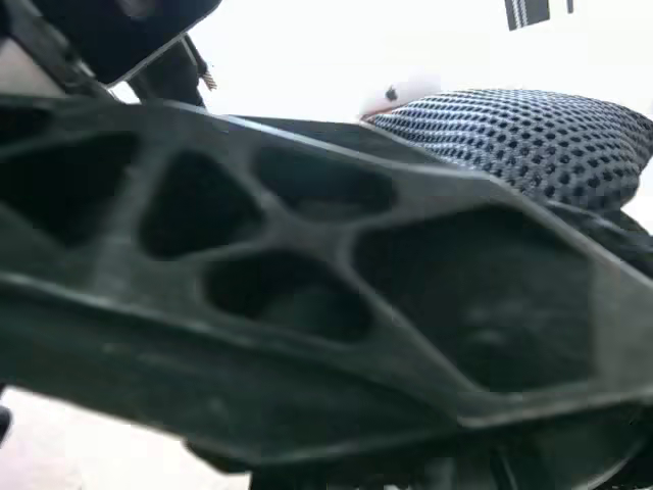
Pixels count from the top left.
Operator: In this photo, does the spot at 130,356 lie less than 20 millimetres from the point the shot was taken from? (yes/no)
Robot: no
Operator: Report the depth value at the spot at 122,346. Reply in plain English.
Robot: I'd estimate 47 millimetres.
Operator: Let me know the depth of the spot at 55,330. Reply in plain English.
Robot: I'd say 46 millimetres.
